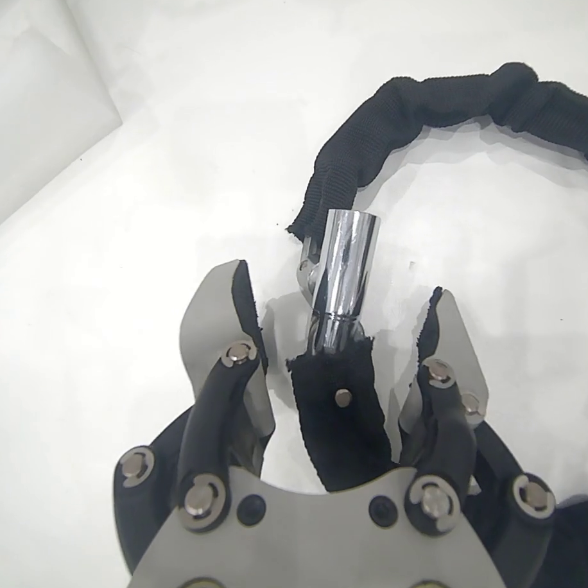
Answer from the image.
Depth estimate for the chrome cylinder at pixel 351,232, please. 10.3 cm.
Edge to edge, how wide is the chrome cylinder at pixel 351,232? Around 1.8 cm across.
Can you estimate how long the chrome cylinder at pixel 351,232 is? Roughly 4.9 cm.
